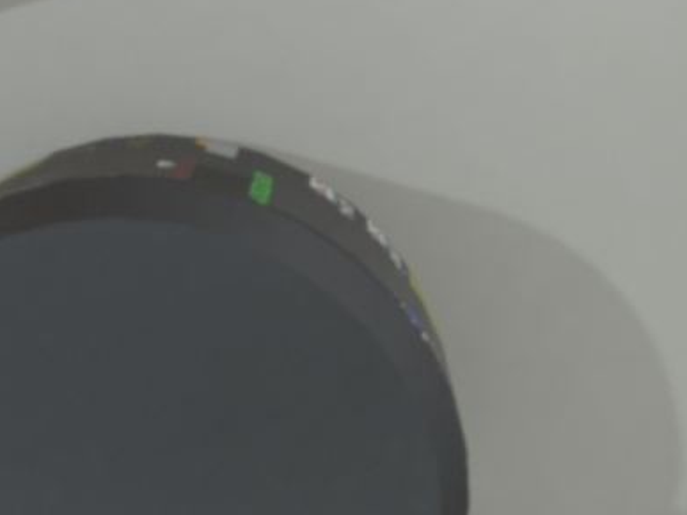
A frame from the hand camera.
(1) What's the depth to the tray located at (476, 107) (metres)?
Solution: 0.159
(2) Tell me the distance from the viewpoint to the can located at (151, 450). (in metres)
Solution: 0.136
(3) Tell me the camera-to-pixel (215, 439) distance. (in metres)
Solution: 0.136
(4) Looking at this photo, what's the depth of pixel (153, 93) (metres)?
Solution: 0.158
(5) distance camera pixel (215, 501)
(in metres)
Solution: 0.138
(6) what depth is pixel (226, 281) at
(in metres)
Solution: 0.130
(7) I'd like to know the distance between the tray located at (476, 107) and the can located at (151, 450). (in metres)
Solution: 0.066
